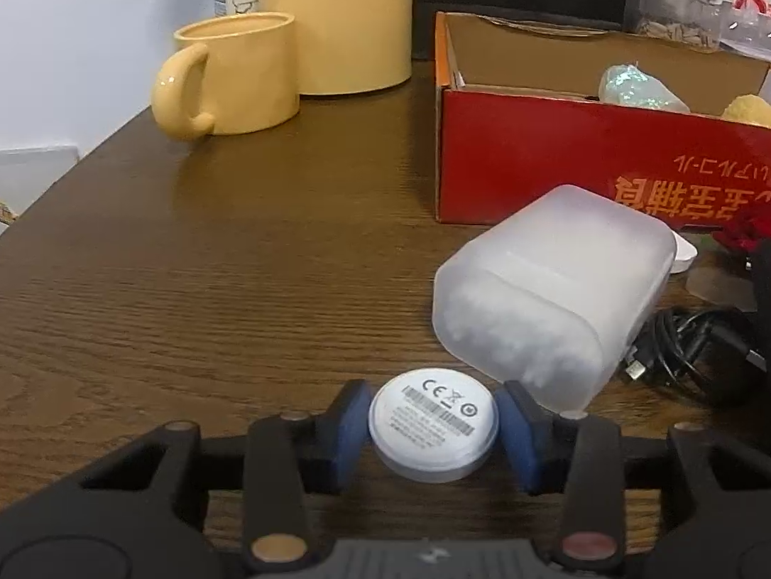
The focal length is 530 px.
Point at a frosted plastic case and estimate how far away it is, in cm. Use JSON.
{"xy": [544, 302], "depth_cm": 16.2}
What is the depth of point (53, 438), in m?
0.149
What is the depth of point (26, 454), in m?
0.141
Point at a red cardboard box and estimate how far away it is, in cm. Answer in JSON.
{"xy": [524, 126], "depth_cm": 23.5}
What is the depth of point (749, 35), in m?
0.567
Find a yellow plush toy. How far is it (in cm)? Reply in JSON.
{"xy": [752, 110], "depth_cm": 33.3}
